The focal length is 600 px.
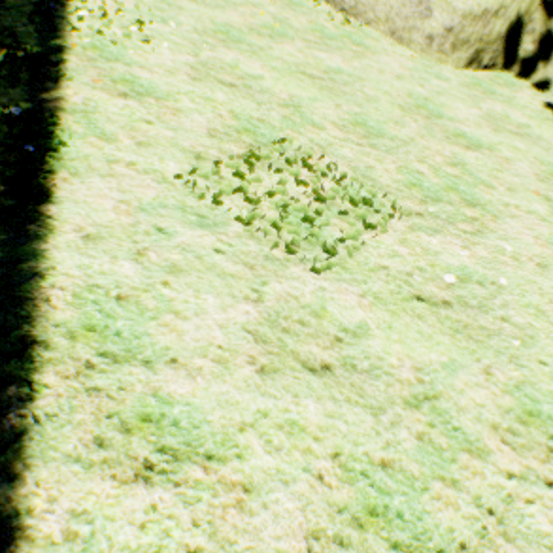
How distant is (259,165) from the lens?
222 inches

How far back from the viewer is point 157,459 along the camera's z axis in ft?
10.5

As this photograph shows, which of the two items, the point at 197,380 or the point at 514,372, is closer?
the point at 197,380

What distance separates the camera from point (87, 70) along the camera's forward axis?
20.1ft

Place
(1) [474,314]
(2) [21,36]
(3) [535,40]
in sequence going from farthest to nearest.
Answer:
(3) [535,40] → (2) [21,36] → (1) [474,314]

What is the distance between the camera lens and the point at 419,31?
921 cm

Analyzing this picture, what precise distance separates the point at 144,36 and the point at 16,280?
4271 millimetres

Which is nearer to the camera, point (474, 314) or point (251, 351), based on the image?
point (251, 351)

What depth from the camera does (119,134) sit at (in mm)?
5412

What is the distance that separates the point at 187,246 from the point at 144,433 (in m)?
1.61

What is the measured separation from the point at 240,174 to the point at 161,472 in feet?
9.49

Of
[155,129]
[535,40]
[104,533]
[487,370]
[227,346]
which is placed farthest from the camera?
[535,40]

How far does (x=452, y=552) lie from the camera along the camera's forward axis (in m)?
3.16

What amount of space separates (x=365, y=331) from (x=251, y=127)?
9.18ft

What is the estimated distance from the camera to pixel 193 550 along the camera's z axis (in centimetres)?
289

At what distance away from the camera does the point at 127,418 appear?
3338mm

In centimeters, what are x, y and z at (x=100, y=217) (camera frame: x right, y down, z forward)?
(-125, -43, 451)

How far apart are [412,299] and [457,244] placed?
1.09m

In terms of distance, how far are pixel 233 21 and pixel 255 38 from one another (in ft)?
1.67

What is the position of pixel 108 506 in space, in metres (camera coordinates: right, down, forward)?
(-0.78, 1.08, 2.96)

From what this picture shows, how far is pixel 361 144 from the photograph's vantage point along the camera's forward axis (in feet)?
21.3

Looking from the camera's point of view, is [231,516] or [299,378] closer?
[231,516]

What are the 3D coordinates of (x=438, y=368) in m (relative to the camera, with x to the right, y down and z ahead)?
(1.16, 0.65, 4.18)
